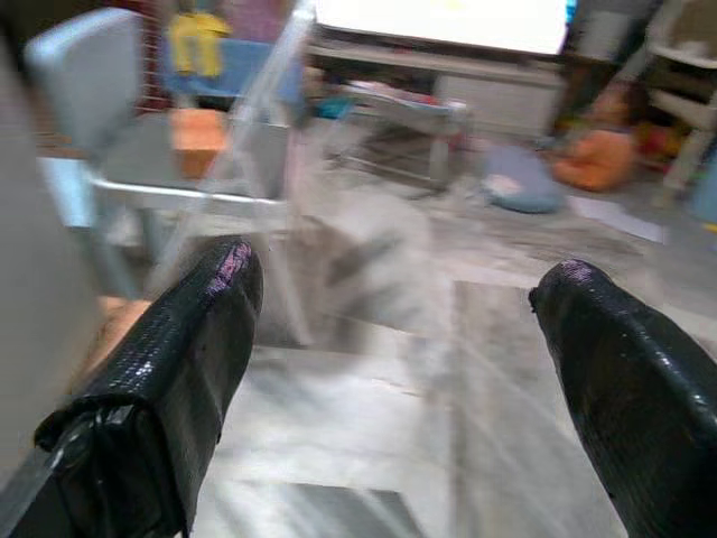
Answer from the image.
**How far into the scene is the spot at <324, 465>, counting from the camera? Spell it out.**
Thirty-five inches.

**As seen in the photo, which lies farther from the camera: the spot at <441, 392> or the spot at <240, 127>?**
The spot at <441, 392>.

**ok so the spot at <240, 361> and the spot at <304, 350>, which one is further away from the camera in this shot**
The spot at <304, 350>.

